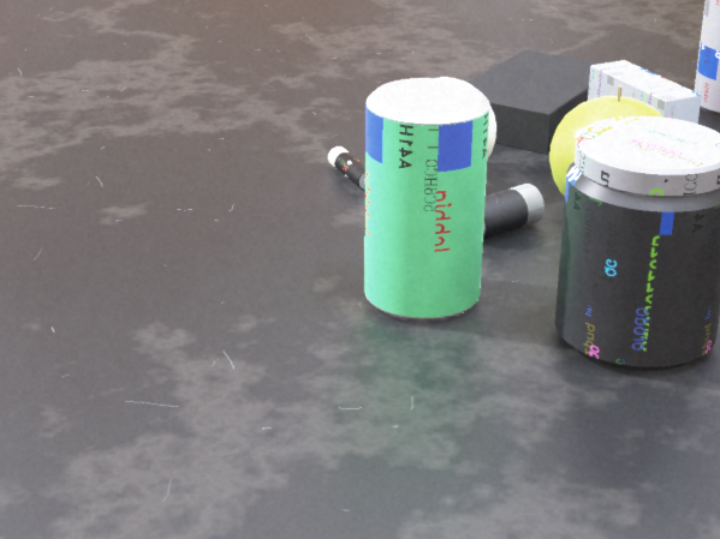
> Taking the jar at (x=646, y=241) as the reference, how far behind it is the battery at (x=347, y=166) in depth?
Roughly 26.1 cm
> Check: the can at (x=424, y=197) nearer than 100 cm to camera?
Yes
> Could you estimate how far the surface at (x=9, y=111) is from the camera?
Roughly 103.7 cm
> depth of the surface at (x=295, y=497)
Roughly 58.5 cm
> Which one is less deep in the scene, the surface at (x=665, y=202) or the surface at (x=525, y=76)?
The surface at (x=665, y=202)
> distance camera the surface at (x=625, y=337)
Roughly 67.2 cm
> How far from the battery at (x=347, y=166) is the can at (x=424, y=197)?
Roughly 22.0 cm
